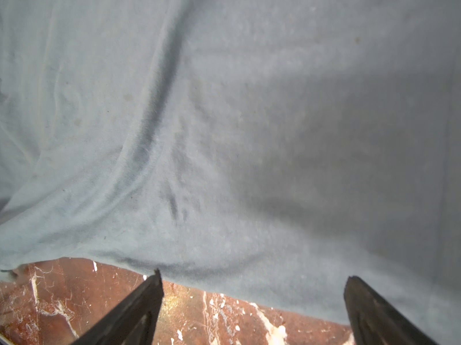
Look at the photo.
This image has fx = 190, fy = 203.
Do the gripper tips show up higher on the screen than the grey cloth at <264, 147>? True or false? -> False.
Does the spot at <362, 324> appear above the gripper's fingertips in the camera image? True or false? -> False.
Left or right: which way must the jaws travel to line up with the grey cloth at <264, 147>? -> Looks like right.
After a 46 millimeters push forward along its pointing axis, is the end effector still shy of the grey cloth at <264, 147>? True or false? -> true
